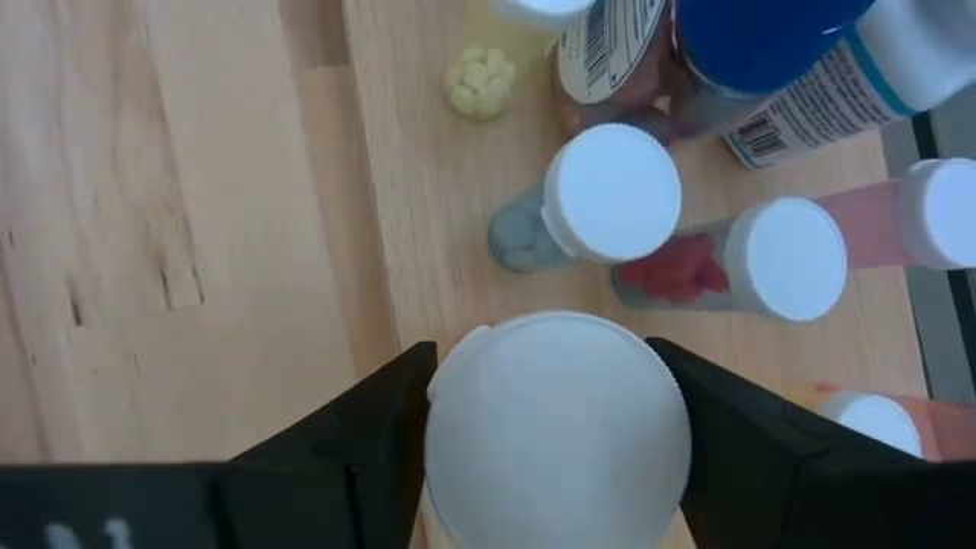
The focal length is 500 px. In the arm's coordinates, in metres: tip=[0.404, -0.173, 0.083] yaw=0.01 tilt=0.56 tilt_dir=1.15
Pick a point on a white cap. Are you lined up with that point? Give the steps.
White cap: pixel (557, 452)
Going straight down, the gripper lands at: (542, 360)
Error right in the picture ≈ -0.007 m, after correcting for the viewing angle (in raw pixels, the point is right of the landing spot)
Error up in the picture ≈ -0.015 m
Picture right, in the arm's axes = (cos(yaw), sin(yaw)) = (cos(0.01), sin(0.01)) = (1.000, 0.010)
Picture up, in the arm's axes = (-sin(yaw), cos(yaw)) = (-0.010, 1.000)
Move = error right * picture right + error up * picture up = -0.007 * (1.000, 0.010) + (-0.015) * (-0.010, 1.000) = (-0.007, -0.015) m
New position = tip + move = (0.404, -0.173) + (-0.007, -0.015) = (0.397, -0.188) m
Length of the move = sqrt((-0.007)^2 + (-0.015)^2) = 0.017 m
Lined up (within 0.02 m)? 0.017 < 0.02, so yes
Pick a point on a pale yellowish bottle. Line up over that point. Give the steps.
Pale yellowish bottle: pixel (490, 70)
Going straight down, the gripper lands at: (542, 360)
Error right in the picture ≈ -0.005 m
Error up in the picture ≈ 0.084 m
Picture right, in the arm's axes = (cos(yaw), sin(yaw)) = (cos(0.01), sin(0.01)) = (1.000, 0.010)
Picture up, in the arm's axes = (-sin(yaw), cos(yaw)) = (-0.010, 1.000)
Move = error right * picture right + error up * picture up = -0.005 * (1.000, 0.010) + 0.084 * (-0.010, 1.000) = (-0.006, 0.084) m
New position = tip + move = (0.404, -0.173) + (-0.006, 0.084) = (0.398, -0.089) m
Length of the move = sqrt((-0.006)^2 + 0.084^2) = 0.084 m
Already lined up (within 0.02 m)? 0.084 >= 0.02, so no
